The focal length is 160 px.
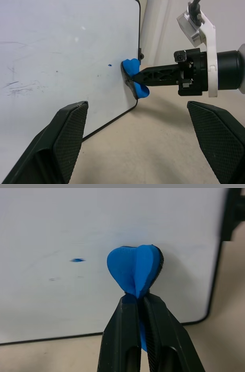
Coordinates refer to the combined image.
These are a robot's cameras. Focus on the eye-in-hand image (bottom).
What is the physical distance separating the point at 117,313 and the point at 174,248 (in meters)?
0.06

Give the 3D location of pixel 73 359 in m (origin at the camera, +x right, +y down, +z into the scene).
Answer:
(-0.049, 0.079, 0.154)

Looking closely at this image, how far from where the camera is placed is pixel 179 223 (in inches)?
3.76

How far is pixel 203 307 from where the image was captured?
13.9 cm

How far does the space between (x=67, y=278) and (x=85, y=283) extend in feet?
0.04

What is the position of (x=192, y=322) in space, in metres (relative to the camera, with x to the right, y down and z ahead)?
(0.066, 0.040, 0.148)

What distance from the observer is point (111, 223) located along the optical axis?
9.5 cm

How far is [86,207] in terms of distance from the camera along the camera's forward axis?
0.09 meters

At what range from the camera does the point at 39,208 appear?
89mm

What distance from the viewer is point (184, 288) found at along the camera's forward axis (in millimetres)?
122

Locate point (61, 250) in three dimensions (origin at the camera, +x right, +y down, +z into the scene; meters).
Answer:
(-0.041, -0.020, 0.104)

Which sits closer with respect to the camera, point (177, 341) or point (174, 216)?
point (177, 341)

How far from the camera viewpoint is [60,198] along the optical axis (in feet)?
0.28

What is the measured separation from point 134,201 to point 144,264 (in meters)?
0.04

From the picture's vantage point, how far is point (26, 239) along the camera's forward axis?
0.326 ft

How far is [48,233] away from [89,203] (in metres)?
0.03

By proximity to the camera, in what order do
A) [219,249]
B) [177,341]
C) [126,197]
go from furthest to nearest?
[219,249], [126,197], [177,341]

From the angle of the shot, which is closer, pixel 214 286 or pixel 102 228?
pixel 102 228

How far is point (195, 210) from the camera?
0.09 metres

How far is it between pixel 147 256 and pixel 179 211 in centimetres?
3.3

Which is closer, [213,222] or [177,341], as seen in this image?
[177,341]

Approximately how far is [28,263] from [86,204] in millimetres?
59

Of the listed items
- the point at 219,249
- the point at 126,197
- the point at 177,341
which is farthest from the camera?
the point at 219,249
